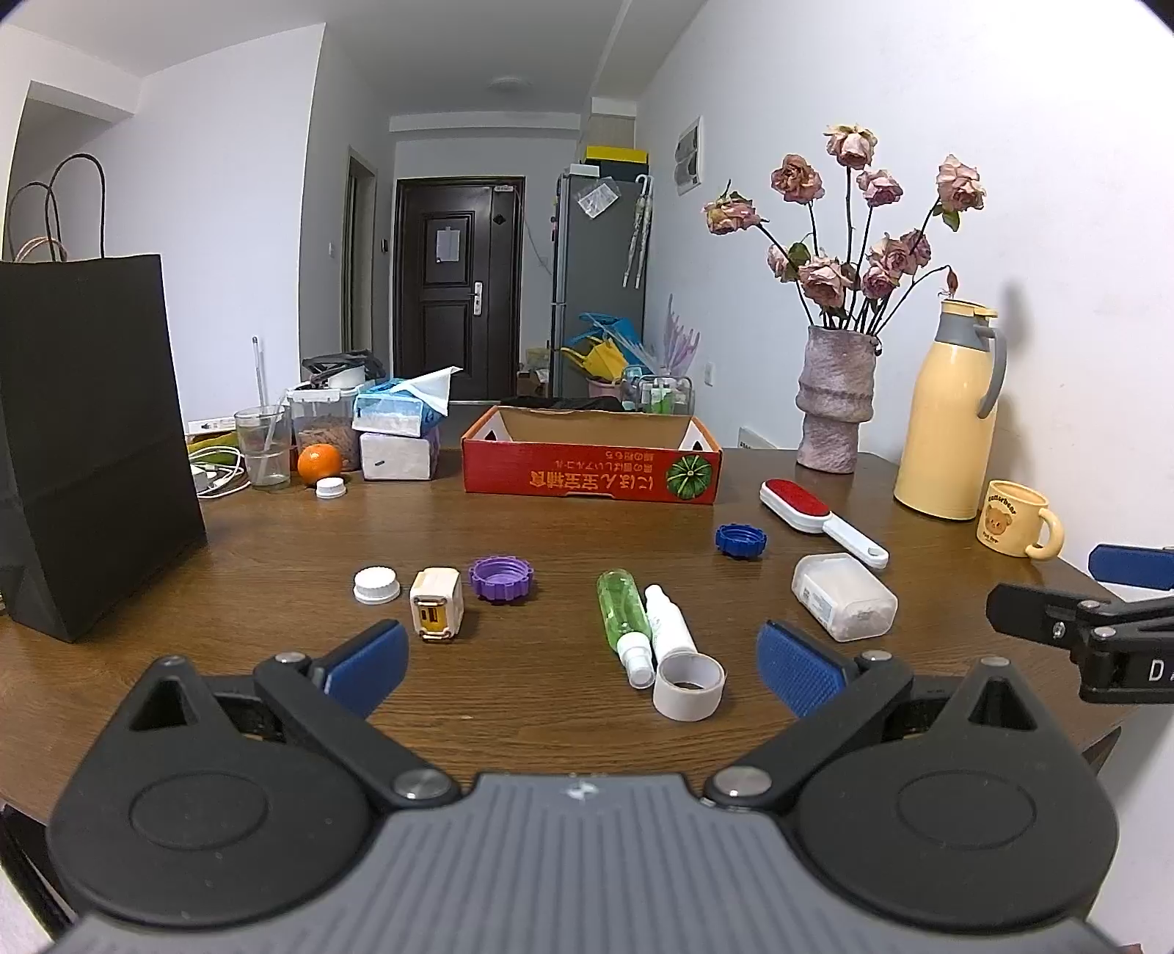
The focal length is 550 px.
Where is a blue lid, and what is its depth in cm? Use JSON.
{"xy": [741, 540], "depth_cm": 57.3}
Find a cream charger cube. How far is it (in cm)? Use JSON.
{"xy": [436, 606], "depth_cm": 39.5}
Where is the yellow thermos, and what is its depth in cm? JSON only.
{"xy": [950, 418], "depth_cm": 64.2}
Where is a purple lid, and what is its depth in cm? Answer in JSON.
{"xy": [500, 577], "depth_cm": 48.0}
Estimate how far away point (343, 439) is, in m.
0.756
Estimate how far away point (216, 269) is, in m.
2.387
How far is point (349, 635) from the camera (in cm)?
39.7
